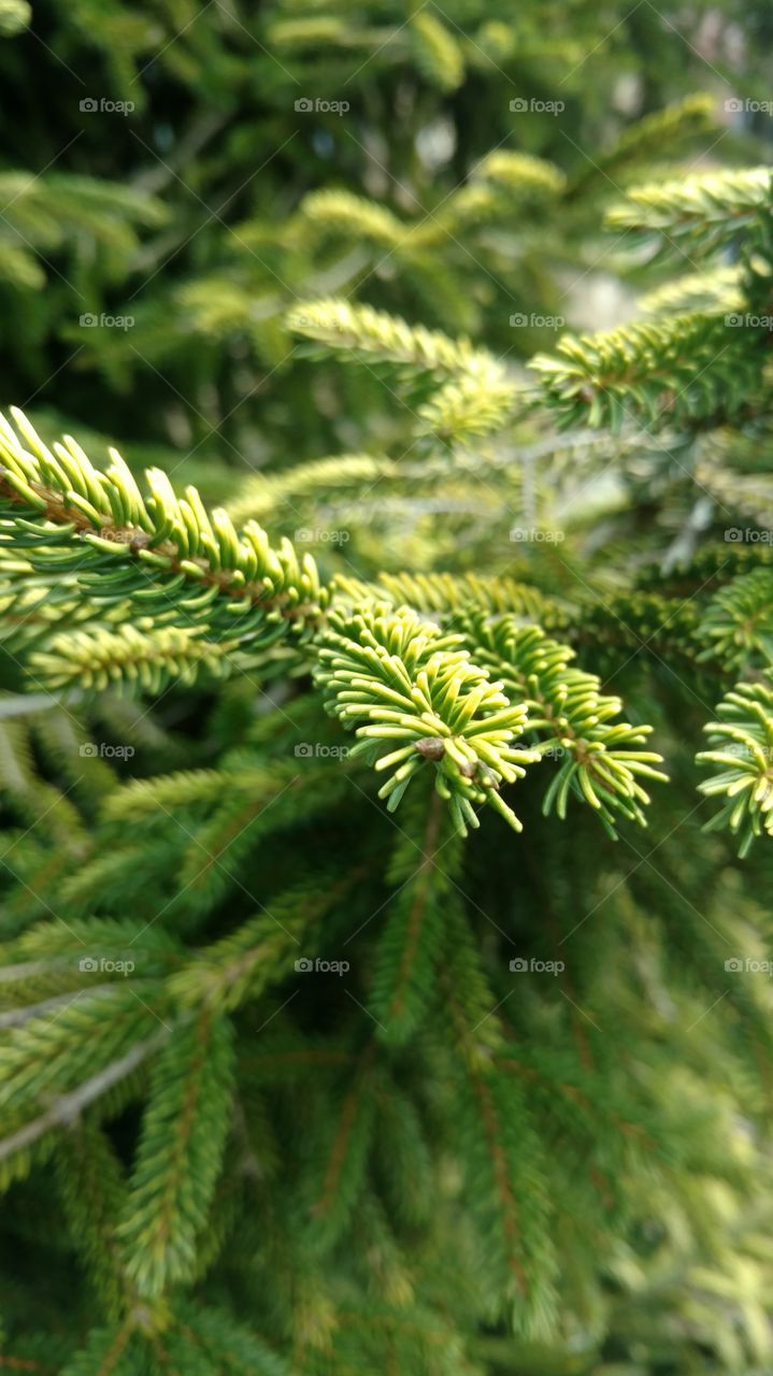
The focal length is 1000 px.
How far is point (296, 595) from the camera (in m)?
0.19
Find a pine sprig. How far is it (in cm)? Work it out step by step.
Position in the image: (421, 711)
Edges: (330, 617), (520, 826)
Size in the image = sqrt((520 - 330)**2 + (826 - 617)**2) = 282 px
Actual size ~ 4.5 cm
Distance from the camera = focal length * actual size / size in the image = 1000 * 4.5 / 282 = 16.0 cm
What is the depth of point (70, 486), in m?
0.16
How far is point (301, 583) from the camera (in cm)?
18.8
